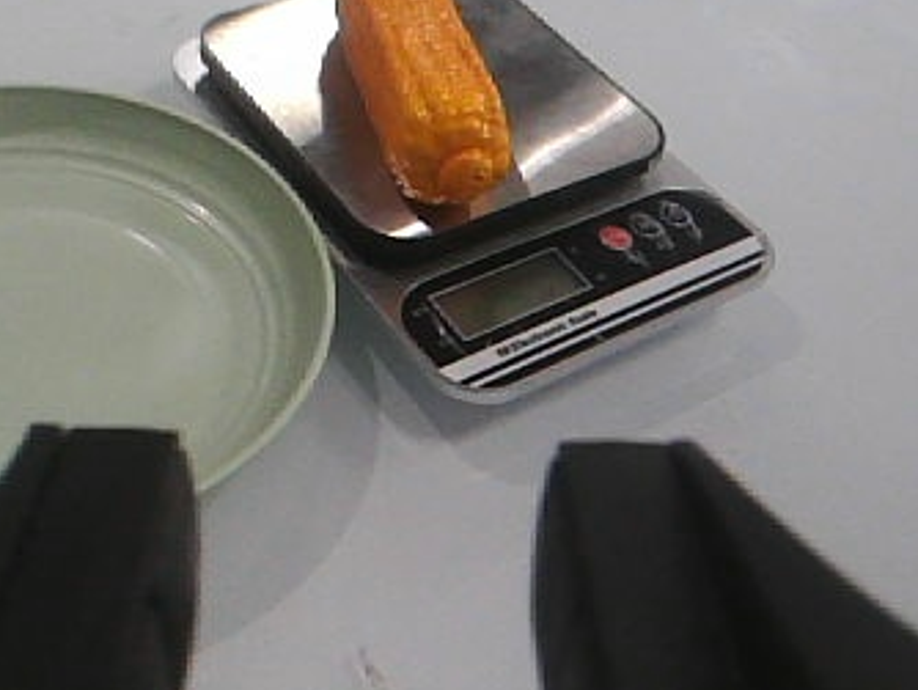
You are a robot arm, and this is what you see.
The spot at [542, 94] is 4 cm above the table.
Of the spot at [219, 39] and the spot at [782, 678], the spot at [782, 678] is higher.
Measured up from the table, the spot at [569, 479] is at 25 cm.
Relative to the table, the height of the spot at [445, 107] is 8 cm.
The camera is 33 cm above the table.
